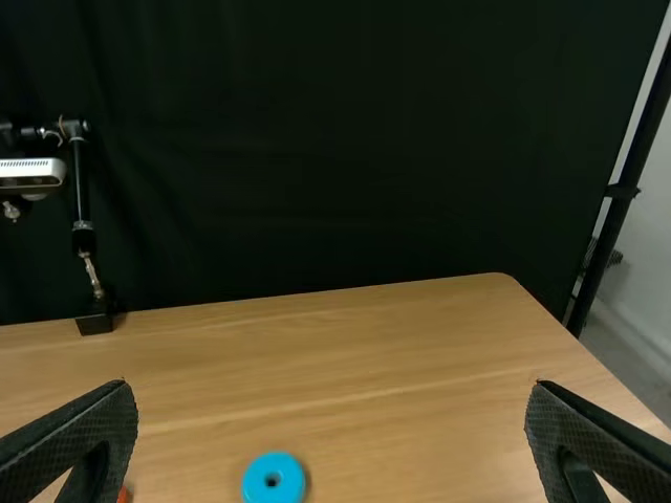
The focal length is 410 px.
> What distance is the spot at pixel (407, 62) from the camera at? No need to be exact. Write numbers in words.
Six hundred forty millimetres.
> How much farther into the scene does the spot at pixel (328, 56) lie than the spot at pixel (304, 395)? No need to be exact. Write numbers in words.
One hundred ten millimetres.
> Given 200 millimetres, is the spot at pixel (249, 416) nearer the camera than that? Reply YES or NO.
NO.
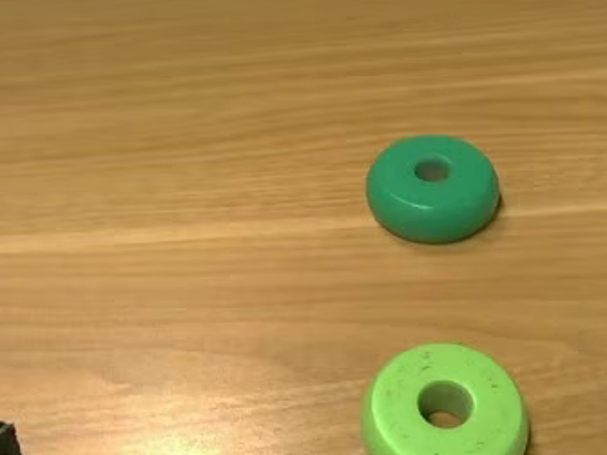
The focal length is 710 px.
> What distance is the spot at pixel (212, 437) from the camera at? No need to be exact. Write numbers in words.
Two hundred forty-one millimetres.
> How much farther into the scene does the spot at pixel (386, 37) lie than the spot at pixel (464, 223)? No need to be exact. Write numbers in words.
One hundred forty-four millimetres.
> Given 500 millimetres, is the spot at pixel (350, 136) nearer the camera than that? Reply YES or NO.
YES.
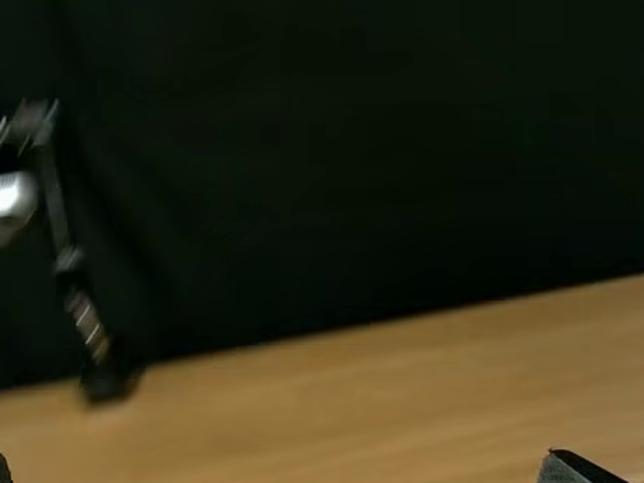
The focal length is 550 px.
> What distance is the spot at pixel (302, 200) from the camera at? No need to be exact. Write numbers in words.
Six hundred forty-one millimetres.
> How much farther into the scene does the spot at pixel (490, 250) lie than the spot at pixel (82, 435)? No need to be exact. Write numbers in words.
One hundred fifty-six millimetres.
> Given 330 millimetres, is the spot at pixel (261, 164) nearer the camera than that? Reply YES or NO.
NO.
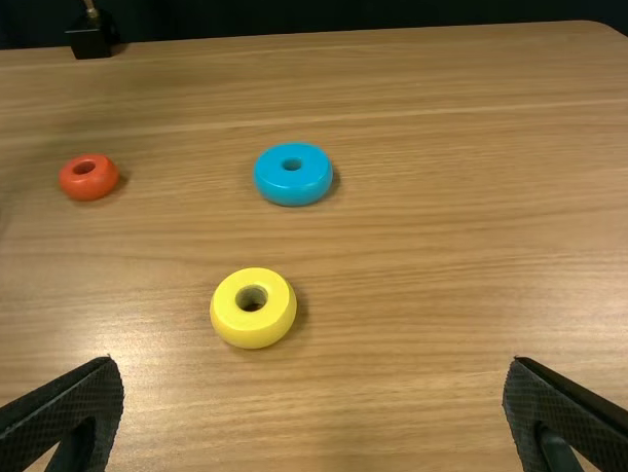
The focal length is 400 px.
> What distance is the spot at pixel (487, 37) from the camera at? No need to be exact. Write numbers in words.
Five hundred thirty-five millimetres.
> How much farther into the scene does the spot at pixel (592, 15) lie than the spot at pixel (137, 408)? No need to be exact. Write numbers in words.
Four hundred sixteen millimetres.
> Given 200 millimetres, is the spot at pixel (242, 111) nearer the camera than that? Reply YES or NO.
NO.
